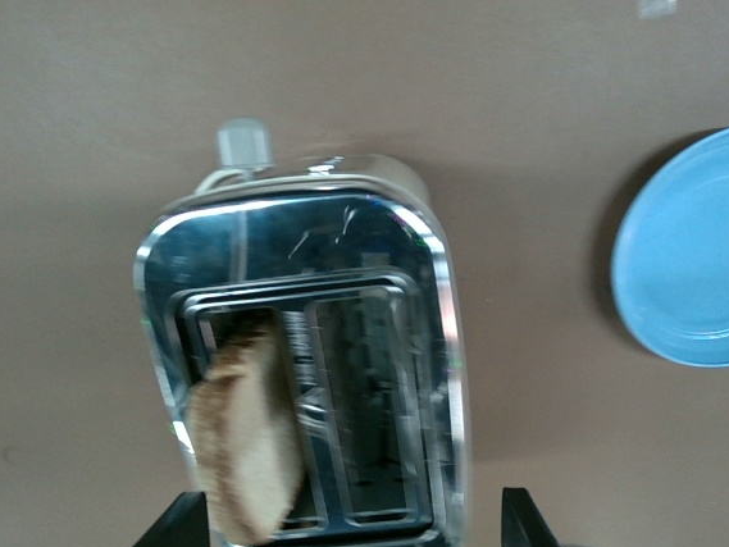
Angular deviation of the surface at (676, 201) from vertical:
81 degrees
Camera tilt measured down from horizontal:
73 degrees
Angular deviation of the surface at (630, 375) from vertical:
90 degrees
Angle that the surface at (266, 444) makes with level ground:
80 degrees
